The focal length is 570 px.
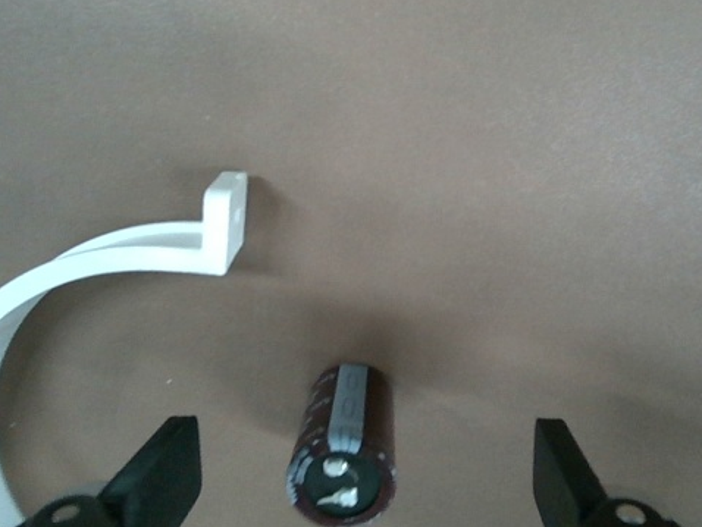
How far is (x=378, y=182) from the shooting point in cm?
17.7

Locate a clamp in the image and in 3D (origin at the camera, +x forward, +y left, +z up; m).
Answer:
(63,269), at (0.168, 0.080, -0.001)

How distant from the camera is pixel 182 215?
0.607 ft

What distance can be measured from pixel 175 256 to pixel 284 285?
0.125 ft

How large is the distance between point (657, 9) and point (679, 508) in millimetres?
172

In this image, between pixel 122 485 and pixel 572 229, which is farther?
pixel 572 229

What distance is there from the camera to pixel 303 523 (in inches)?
8.39

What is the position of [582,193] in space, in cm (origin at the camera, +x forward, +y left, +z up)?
(17.3, -7.3, 2.2)

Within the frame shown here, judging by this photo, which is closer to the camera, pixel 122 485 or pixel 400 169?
pixel 122 485

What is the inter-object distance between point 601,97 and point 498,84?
0.105 feet

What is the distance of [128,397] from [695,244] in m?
0.196

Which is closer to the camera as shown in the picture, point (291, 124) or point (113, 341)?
point (291, 124)

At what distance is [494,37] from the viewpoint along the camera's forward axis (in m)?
0.163

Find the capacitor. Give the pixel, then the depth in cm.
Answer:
(344,445), 15.3 cm

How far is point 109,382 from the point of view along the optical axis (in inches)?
7.96

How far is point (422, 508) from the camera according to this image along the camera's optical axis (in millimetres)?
207

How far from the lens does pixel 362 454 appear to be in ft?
0.501

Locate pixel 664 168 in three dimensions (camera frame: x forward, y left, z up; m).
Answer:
(0.169, -0.098, 0.030)

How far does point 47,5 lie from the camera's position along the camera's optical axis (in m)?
0.172
